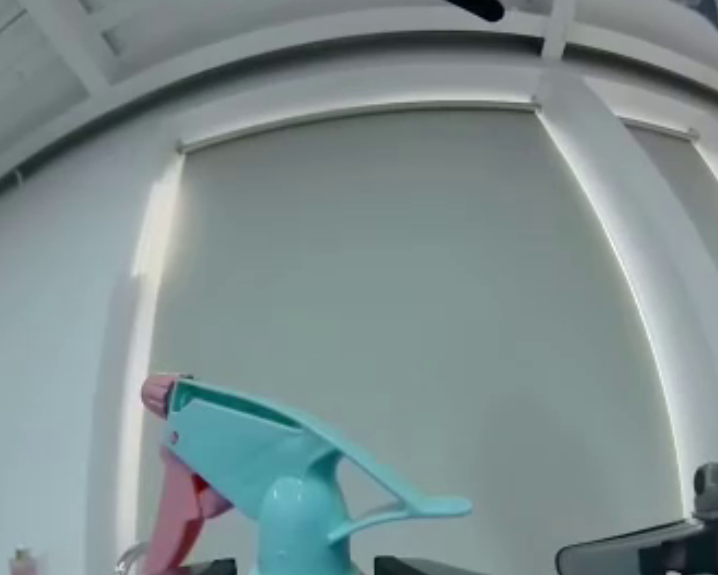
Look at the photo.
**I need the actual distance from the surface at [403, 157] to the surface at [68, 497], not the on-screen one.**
1.496 metres

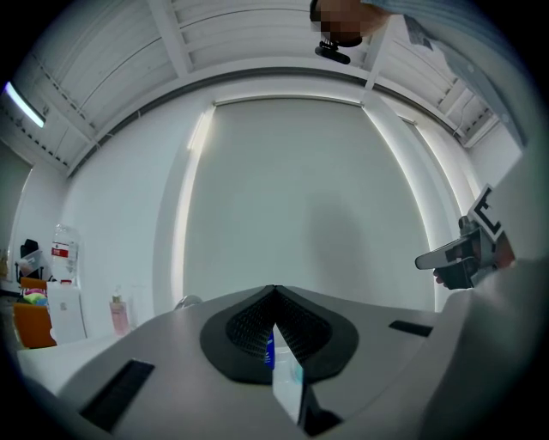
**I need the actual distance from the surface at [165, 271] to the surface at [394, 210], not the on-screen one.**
1.266 metres

